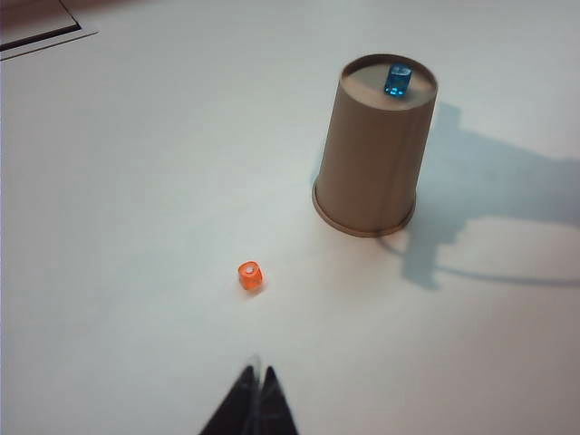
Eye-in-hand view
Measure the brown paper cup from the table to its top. about 92 mm
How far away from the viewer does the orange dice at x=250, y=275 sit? about 236 mm
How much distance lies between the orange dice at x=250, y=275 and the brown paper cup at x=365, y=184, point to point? about 86 mm
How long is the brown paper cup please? about 112 mm
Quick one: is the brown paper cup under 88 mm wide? yes
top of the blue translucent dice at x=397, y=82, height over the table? about 98 mm
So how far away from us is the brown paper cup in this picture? about 242 mm
